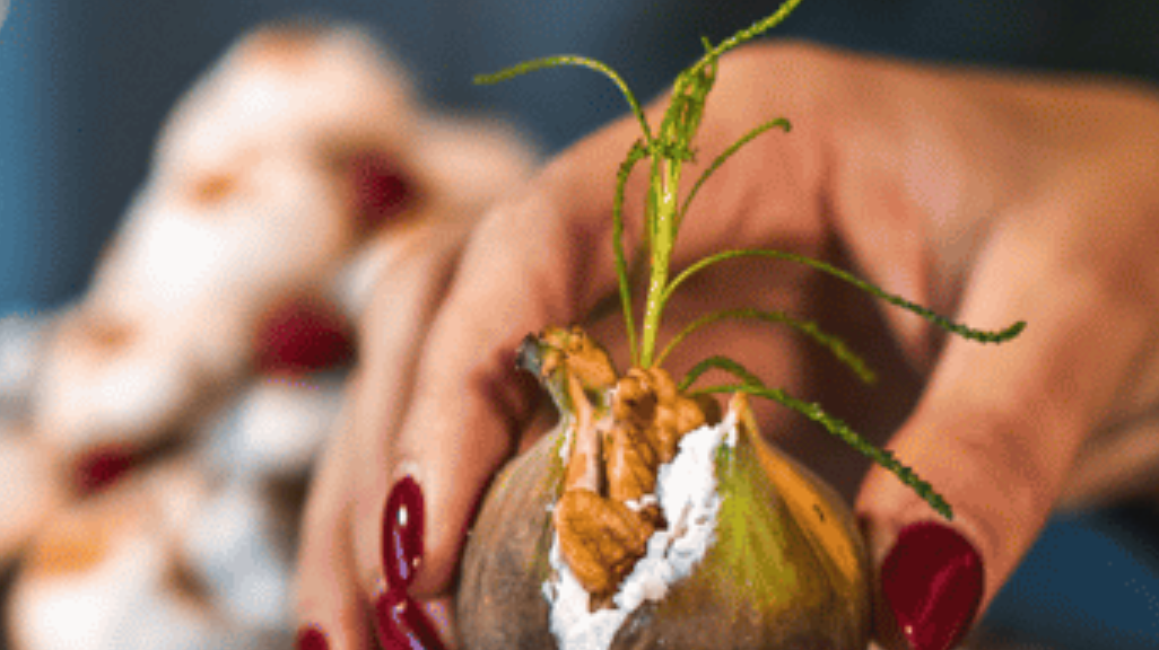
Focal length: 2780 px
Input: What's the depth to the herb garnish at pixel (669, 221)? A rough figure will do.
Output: 32 cm from the camera.
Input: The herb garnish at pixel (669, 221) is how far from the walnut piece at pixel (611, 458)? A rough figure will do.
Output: My estimate is 3 cm.
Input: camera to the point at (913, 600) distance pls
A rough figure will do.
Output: 33 cm or so.
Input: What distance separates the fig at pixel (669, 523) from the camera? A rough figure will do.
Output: About 30 cm from the camera.
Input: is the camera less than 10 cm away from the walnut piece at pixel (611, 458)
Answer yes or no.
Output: no
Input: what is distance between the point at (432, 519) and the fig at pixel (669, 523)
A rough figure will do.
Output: Around 4 cm, point to point.
